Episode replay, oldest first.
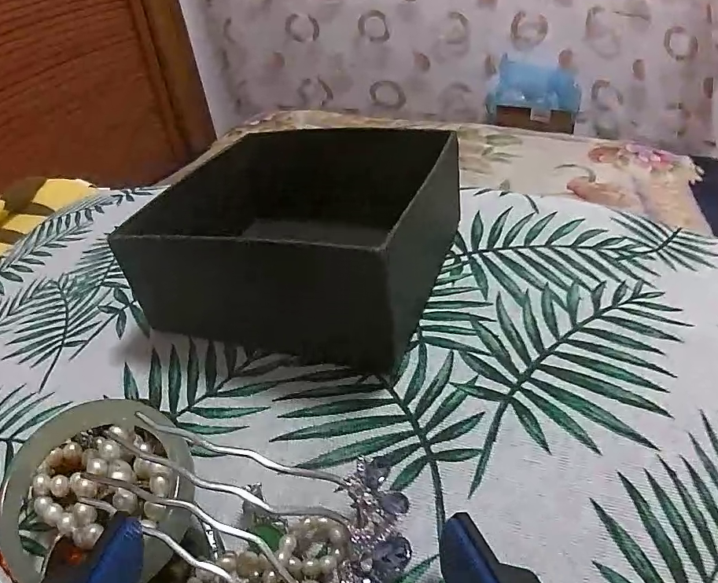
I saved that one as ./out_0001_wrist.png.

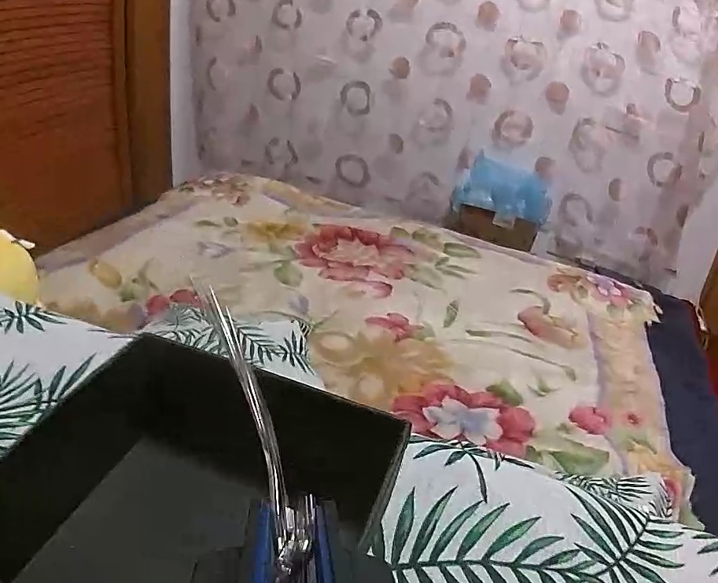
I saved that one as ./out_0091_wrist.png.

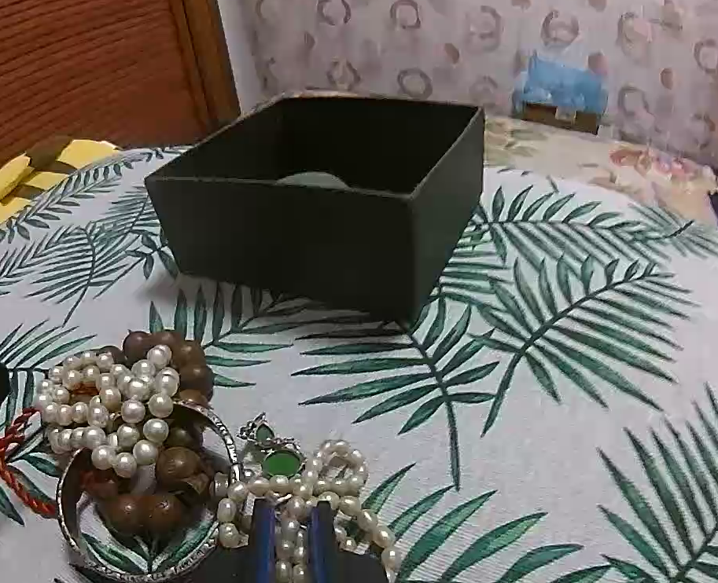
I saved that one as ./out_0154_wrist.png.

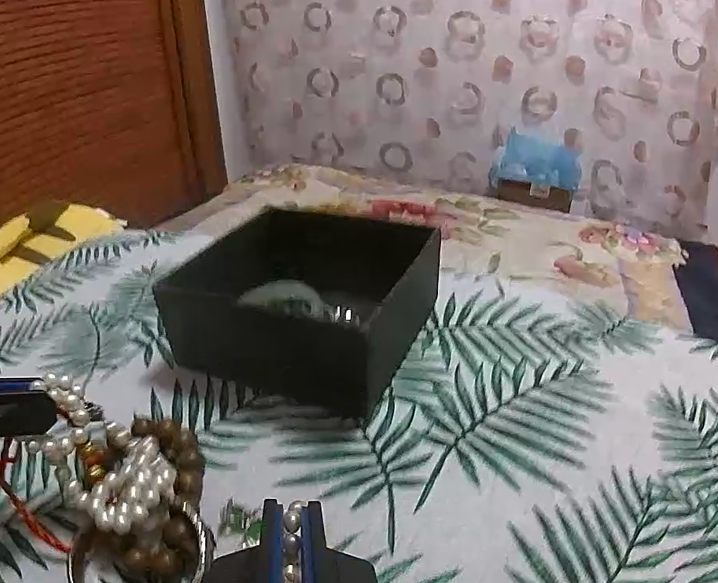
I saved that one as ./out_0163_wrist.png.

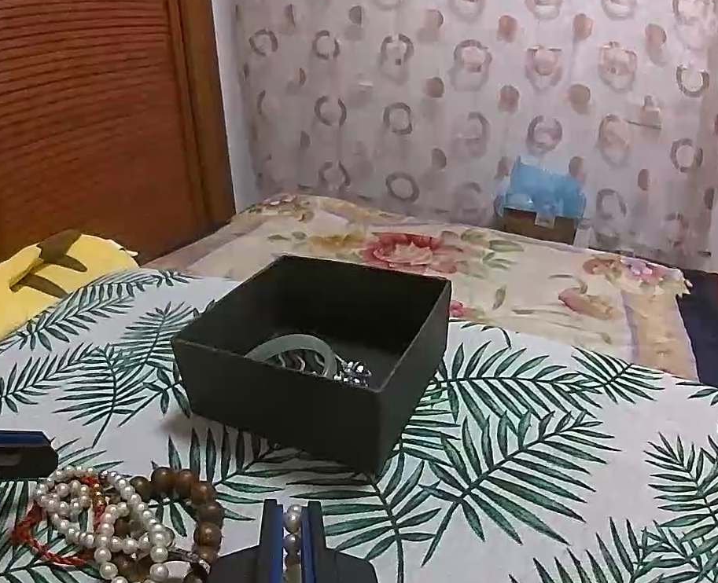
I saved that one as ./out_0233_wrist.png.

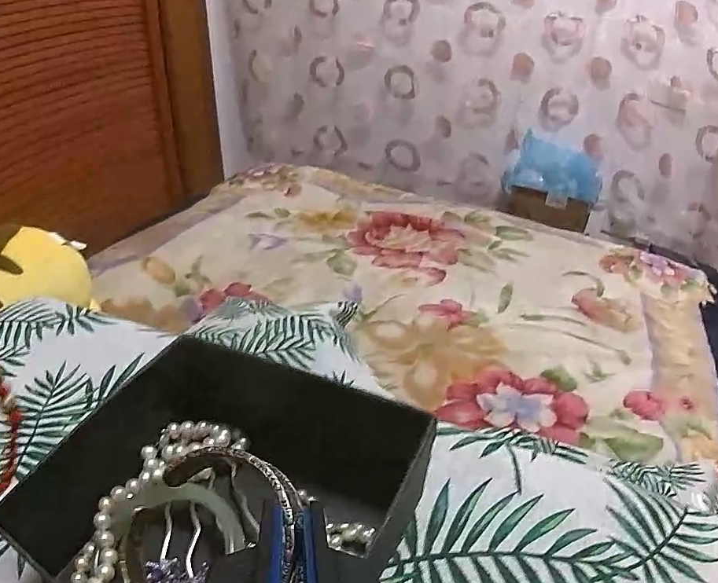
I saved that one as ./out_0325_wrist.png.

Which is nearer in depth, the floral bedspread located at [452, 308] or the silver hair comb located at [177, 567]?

silver hair comb

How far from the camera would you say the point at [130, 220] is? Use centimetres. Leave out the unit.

113.6

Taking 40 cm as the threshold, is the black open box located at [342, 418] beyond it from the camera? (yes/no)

No.

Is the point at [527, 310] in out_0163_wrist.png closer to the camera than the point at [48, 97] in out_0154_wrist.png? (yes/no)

Yes.

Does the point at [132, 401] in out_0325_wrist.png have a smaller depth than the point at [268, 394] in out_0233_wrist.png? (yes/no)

Yes.

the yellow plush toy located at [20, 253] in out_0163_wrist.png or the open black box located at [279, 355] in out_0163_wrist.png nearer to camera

open black box

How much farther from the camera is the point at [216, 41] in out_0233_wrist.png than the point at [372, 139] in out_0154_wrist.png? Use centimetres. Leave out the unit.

178.2

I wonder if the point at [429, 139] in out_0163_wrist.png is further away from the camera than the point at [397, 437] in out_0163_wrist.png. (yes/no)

Yes.

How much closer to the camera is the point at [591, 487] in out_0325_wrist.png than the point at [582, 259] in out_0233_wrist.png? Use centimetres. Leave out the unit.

105.1

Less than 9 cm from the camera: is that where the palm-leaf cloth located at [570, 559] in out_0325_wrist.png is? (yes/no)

No.

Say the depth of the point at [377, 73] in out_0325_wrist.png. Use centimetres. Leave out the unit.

186.5

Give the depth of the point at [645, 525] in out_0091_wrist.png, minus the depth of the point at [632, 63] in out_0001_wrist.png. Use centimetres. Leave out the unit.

-135.8

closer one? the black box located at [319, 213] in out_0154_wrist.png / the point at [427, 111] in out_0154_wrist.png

black box located at [319, 213] in out_0154_wrist.png

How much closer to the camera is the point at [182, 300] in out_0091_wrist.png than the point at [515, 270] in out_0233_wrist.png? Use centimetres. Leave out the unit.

35.0

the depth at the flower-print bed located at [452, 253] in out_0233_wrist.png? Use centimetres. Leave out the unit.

126.1

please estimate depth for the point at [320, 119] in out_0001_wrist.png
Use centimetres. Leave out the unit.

139.0

